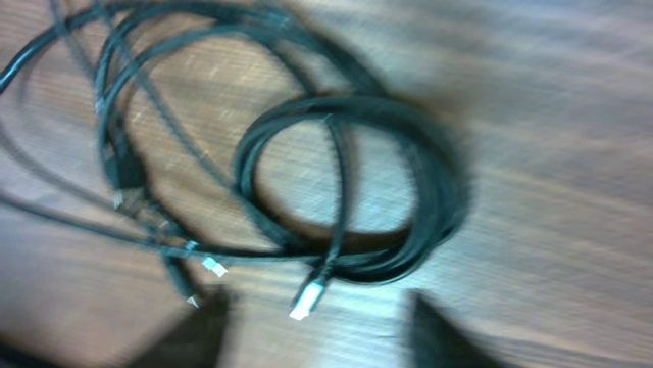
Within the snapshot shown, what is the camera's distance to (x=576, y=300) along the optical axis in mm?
141

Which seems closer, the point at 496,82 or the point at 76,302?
the point at 496,82

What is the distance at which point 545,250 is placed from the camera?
0.136 meters

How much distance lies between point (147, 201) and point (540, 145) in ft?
0.649

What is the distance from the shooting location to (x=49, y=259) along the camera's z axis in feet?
0.862

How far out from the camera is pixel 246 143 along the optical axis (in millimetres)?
153

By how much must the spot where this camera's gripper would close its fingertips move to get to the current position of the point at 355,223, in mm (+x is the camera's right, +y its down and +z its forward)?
(15, -15, 64)

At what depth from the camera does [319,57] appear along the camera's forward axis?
0.429 feet

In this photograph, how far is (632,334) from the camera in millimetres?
140

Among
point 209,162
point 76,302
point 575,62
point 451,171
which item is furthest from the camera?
point 76,302

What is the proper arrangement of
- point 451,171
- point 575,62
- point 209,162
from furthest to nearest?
point 209,162, point 451,171, point 575,62

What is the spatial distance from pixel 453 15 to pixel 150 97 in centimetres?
14.1

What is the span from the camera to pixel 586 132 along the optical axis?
0.114 meters

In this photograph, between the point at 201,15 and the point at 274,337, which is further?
the point at 274,337

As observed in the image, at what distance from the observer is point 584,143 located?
116mm

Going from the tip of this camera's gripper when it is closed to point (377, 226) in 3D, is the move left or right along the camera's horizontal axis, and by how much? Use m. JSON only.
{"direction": "right", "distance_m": 0.025}

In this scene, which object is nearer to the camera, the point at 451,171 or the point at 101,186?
the point at 451,171

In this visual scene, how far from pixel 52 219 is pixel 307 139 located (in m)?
0.214

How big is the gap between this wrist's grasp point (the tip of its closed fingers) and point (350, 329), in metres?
0.110

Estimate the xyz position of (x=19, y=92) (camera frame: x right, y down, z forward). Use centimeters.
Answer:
(-17.7, -5.2, 19.1)

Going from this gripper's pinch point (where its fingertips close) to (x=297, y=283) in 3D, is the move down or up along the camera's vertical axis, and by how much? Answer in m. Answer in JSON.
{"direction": "down", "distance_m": 0.023}

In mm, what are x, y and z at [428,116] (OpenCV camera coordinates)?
(40, -26, 128)

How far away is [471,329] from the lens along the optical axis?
16.5 cm

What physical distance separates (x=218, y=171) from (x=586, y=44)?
15.7cm

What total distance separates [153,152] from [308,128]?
93 millimetres

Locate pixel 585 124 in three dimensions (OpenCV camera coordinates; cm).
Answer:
(9.0, -2.0, 11.3)

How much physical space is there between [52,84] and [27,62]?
0.017 meters
